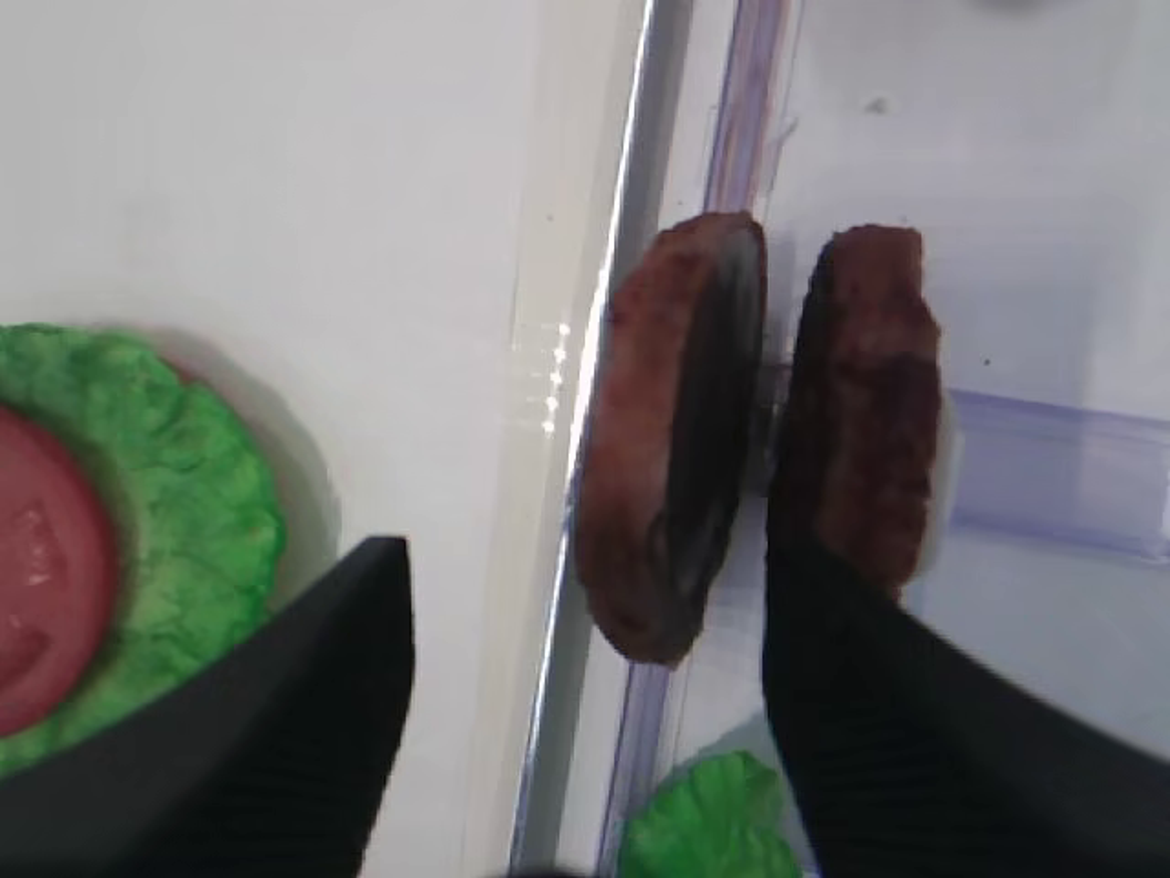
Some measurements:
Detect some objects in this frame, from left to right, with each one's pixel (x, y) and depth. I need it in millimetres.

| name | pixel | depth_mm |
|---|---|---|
| red toy tomato slice | [57, 542] | 217 |
| green toy lettuce | [189, 494] | 224 |
| brown toy meat | [666, 445] | 137 |
| green toy lettuce | [721, 818] | 218 |
| brown toy meat | [856, 447] | 132 |
| clear plastic container | [1026, 143] | 214 |

